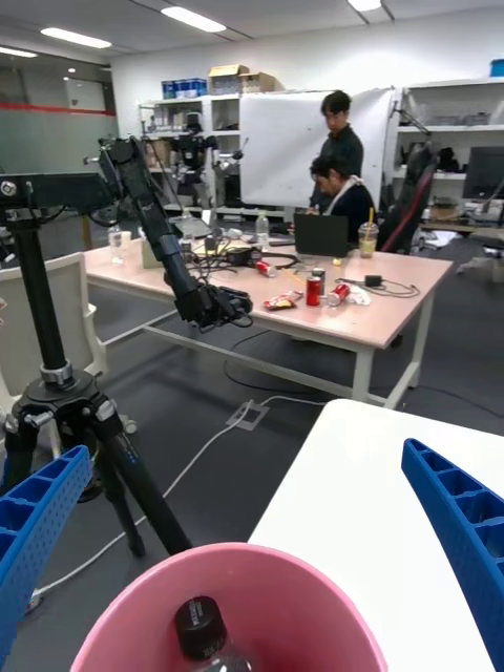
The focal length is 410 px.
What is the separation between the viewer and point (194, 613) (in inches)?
10.85

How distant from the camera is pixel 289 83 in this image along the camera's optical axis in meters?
6.25

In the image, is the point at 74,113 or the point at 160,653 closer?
the point at 160,653

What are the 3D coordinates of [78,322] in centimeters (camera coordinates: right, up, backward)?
(-71.1, 6.4, -170.3)

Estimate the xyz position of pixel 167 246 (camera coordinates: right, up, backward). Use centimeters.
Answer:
(-11.6, 12.9, -57.8)

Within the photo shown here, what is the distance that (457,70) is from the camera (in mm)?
5263

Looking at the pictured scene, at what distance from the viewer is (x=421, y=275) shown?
183.0cm

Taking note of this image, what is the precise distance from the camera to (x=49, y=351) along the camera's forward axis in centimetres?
60.0

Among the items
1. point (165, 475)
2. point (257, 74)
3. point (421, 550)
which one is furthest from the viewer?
point (257, 74)

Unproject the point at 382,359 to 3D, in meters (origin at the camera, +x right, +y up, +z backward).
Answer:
(0.877, -0.140, -2.720)

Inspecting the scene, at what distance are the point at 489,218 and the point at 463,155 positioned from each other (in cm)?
299.7

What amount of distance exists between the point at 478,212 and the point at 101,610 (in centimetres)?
352.1

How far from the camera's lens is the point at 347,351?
9.115 ft

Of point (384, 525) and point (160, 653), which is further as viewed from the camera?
point (384, 525)

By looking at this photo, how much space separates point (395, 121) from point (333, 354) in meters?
4.07

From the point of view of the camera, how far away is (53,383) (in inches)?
24.40

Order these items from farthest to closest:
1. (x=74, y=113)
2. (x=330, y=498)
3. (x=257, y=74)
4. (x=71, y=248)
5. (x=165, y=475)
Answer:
1. (x=74, y=113)
2. (x=257, y=74)
3. (x=71, y=248)
4. (x=165, y=475)
5. (x=330, y=498)

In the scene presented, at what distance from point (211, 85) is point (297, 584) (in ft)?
24.62

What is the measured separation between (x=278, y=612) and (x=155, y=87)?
28.100 ft

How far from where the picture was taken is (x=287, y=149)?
5775 mm

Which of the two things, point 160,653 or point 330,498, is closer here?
point 160,653

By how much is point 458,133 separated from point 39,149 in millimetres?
6392

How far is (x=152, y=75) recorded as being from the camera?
23.664ft
